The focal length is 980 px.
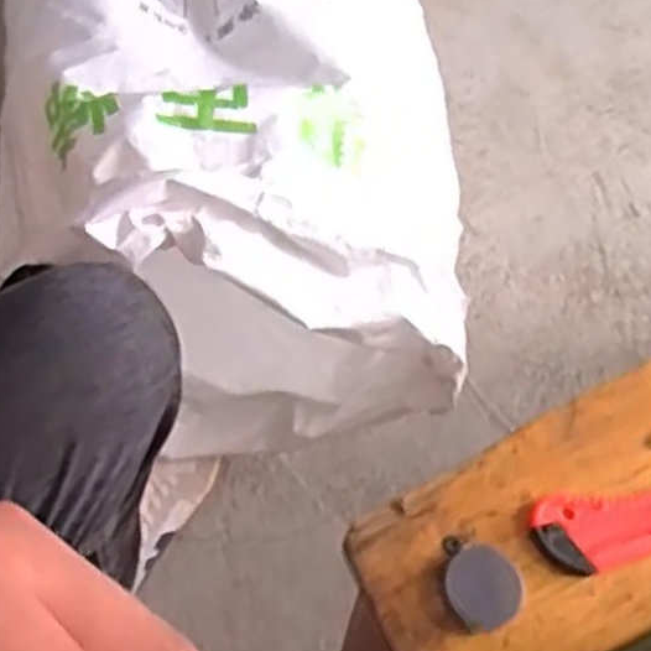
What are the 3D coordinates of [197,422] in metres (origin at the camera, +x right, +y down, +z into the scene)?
(-0.119, 0.087, 0.909)

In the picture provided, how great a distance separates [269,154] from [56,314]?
0.298 metres

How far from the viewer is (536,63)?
1180 mm

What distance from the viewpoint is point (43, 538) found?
0.779 feet

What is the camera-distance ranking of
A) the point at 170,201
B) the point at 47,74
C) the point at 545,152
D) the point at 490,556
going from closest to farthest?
the point at 490,556 < the point at 170,201 < the point at 47,74 < the point at 545,152

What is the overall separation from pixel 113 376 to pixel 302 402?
440 mm

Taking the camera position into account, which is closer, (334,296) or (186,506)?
(334,296)

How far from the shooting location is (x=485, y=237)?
1089 mm

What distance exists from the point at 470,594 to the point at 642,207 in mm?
776

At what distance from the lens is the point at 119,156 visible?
0.718m

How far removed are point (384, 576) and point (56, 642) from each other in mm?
262

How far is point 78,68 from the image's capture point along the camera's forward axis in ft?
2.683

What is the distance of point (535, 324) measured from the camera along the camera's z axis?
105.6 cm

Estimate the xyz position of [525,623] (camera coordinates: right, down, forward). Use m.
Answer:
(0.084, 0.125, 0.456)

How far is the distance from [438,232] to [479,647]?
1.571ft

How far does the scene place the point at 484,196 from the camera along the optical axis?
1.108 m

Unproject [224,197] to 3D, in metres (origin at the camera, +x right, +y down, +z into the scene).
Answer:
(-0.071, -0.091, 0.682)

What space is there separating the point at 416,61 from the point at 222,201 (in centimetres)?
39.6

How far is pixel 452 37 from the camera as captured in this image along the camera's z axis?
117.0 centimetres

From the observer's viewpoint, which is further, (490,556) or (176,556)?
(176,556)

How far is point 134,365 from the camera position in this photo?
1.580 ft

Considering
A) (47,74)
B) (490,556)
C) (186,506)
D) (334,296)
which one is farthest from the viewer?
(186,506)

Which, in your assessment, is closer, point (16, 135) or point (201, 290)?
point (16, 135)
